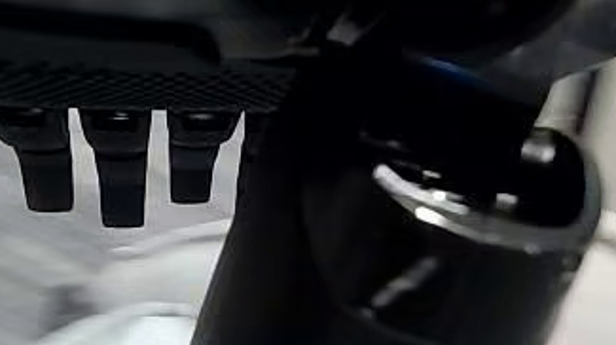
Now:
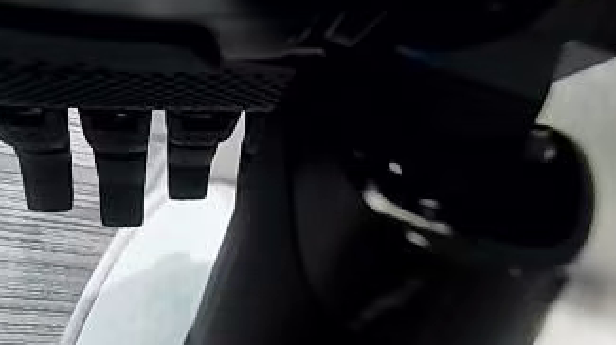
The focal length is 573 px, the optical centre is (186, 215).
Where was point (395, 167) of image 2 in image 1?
on the gripper
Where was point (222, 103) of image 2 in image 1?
on the gripper
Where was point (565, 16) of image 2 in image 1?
on the gripper
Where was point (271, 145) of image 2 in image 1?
on the gripper
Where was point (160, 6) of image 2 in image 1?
on the gripper
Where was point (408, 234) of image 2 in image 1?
on the gripper
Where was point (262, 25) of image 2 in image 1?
on the gripper
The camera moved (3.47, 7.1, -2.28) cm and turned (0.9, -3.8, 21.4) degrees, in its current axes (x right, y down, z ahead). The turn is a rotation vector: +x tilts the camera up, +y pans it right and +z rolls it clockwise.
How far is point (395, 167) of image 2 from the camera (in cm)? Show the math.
Match in image 1: it moves with the camera, so can't triangulate
Estimated depth ≈ 5.5 cm
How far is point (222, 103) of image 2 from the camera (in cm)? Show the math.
Match in image 1: it moves with the camera, so can't triangulate
Estimated depth ≈ 8.0 cm
